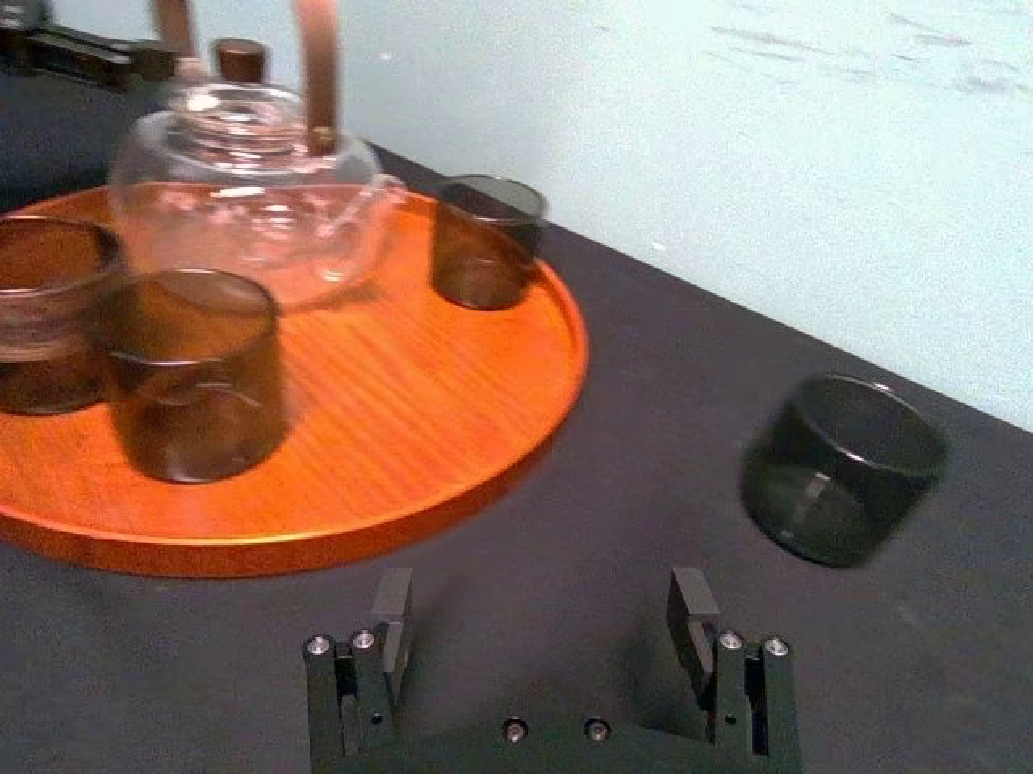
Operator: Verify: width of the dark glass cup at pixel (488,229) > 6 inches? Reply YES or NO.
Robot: NO
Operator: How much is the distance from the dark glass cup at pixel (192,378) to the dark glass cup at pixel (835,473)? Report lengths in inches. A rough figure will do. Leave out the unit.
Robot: 9
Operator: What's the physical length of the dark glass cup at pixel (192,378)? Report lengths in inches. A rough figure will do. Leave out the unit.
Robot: 3
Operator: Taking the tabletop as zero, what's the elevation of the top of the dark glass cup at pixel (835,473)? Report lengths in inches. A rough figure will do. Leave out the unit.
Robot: 2
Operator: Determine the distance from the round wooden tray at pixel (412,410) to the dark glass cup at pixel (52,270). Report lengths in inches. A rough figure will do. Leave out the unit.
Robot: 7
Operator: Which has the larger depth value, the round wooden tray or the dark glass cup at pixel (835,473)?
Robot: round wooden tray
